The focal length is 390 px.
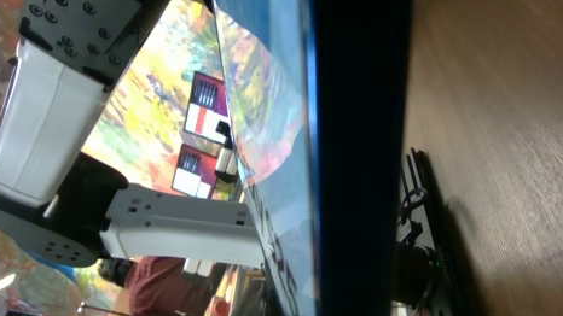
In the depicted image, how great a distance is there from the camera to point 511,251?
354mm

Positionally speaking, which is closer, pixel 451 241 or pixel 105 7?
pixel 105 7

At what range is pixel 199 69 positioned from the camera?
233.3 centimetres

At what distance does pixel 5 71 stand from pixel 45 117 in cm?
249.7

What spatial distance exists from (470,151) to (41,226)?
449 mm

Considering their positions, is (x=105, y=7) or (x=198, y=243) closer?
(x=105, y=7)

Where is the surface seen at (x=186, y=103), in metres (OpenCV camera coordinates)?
(-0.580, -0.338, 2.422)

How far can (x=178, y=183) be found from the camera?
7.888 feet

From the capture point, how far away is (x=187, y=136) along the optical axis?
2351 millimetres

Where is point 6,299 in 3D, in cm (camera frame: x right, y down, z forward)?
(-246.2, 127.3, 354.2)

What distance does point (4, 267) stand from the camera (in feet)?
10.891

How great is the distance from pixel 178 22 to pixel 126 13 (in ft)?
7.127

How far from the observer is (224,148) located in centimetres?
205.1

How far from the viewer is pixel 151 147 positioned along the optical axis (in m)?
2.574

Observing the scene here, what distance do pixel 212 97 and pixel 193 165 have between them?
0.427 metres

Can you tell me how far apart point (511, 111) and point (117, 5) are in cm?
39.0

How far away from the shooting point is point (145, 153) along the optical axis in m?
2.596

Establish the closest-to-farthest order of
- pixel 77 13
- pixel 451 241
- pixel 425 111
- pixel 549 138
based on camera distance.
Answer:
1. pixel 77 13
2. pixel 549 138
3. pixel 451 241
4. pixel 425 111

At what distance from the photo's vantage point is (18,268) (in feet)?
10.937

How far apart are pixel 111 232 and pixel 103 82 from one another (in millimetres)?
165

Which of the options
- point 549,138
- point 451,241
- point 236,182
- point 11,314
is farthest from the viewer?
point 11,314

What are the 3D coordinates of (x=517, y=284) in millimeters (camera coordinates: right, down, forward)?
(207, 110, 336)

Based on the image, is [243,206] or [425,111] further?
[425,111]
